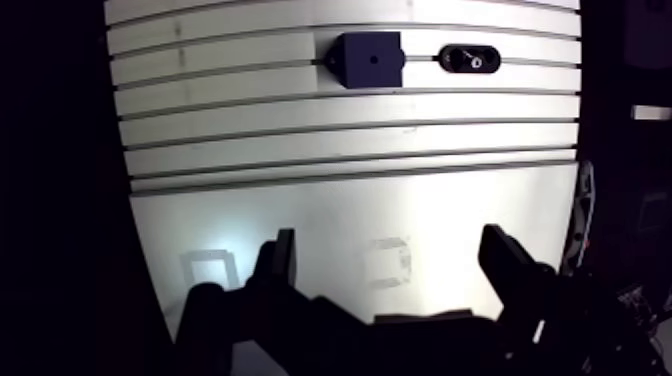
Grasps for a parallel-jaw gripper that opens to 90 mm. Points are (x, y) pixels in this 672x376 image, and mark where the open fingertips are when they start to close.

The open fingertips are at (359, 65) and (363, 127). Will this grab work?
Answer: No

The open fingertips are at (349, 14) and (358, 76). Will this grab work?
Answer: No

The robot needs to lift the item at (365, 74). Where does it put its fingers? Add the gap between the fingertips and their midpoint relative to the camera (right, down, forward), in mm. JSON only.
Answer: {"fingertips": [[367, 27], [370, 90]], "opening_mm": 89, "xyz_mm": [65, -181, 499]}

